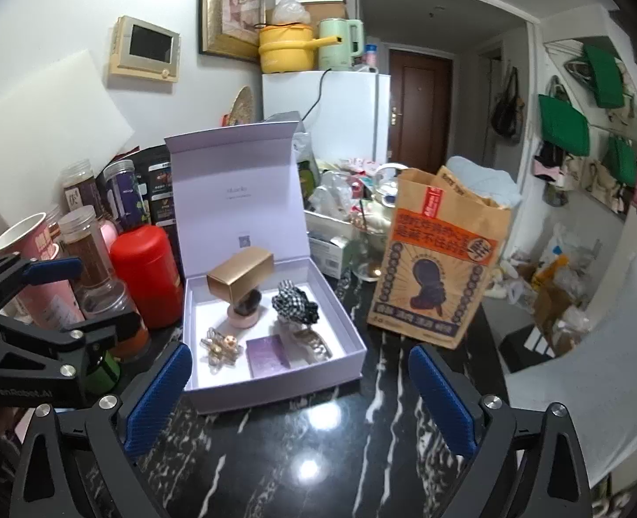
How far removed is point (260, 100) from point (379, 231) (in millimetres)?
1002

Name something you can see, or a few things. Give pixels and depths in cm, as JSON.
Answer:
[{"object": "gold bug hairpin", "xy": [220, 346], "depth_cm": 35.7}, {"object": "gold box", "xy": [240, 279], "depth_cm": 35.1}, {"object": "red canister", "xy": [146, 275], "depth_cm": 33.6}, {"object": "purple card box", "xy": [267, 356], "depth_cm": 34.4}, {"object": "checked hair clip", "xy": [294, 307], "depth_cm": 31.9}, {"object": "brown paper bag", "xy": [433, 268], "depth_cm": 33.7}]

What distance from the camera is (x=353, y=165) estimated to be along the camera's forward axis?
35.93 inches

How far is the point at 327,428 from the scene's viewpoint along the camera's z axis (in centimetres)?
27.6

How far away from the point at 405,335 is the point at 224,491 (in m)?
0.340

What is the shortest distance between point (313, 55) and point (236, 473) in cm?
124.4

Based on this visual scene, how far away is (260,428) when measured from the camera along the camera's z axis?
27.1 cm

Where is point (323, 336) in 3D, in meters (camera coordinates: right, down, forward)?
(0.008, 0.117, 0.399)

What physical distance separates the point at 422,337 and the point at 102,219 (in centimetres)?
55.7

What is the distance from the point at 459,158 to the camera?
0.802m

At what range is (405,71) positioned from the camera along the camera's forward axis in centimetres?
295.6

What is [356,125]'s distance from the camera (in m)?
0.967

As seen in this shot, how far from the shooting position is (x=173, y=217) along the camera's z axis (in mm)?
429

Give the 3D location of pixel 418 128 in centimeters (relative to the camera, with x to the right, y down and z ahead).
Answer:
(143.7, -184.7, 335.3)

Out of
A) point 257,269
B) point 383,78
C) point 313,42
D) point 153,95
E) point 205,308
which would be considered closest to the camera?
point 257,269

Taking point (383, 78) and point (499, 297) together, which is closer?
point (383, 78)

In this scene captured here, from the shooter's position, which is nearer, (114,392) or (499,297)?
(114,392)

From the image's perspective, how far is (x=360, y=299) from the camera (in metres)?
0.481
